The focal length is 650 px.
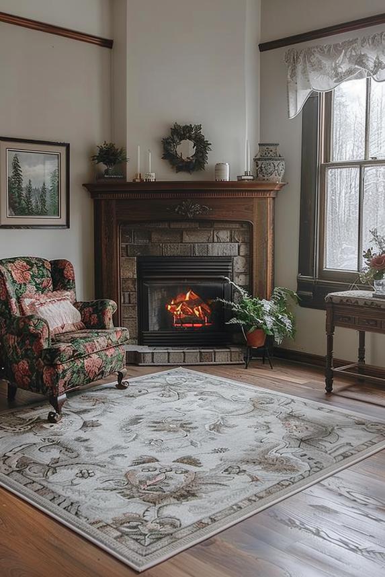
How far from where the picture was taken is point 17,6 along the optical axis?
530 centimetres

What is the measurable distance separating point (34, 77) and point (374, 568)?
4.58 m

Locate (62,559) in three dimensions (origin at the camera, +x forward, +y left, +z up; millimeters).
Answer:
(2559, 510, -1065)

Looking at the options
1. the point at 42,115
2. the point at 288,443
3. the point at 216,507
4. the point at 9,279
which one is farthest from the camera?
the point at 42,115

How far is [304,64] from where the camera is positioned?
18.3ft

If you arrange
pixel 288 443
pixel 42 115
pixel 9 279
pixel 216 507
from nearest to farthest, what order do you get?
pixel 216 507
pixel 288 443
pixel 9 279
pixel 42 115

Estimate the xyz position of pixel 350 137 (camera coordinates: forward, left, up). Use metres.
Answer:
(5.45, -1.32, 1.26)

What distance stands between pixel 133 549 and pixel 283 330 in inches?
128

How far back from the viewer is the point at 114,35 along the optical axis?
5.94m

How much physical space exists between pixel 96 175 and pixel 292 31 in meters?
2.16

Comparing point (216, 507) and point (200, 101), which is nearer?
point (216, 507)

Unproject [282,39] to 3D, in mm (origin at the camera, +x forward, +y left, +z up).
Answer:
(5809, -803, 2221)

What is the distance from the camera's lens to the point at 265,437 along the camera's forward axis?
153 inches

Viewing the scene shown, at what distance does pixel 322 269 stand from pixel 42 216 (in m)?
2.47

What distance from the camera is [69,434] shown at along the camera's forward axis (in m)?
3.95

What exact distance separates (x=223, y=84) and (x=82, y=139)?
136 cm

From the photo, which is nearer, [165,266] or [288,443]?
[288,443]

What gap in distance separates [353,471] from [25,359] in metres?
2.24

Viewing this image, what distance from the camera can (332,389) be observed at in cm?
502

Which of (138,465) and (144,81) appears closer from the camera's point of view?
(138,465)

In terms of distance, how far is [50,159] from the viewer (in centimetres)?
562

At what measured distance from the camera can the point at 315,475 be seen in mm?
3336

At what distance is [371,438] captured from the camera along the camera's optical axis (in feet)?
12.8
